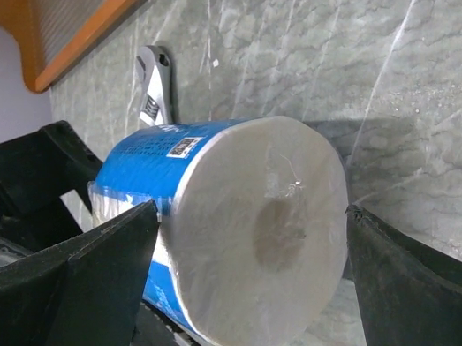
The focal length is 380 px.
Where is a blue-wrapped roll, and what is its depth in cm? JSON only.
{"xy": [253, 218], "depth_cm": 16.2}
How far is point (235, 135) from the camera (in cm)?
15.8
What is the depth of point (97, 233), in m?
0.109
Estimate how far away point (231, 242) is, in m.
0.157
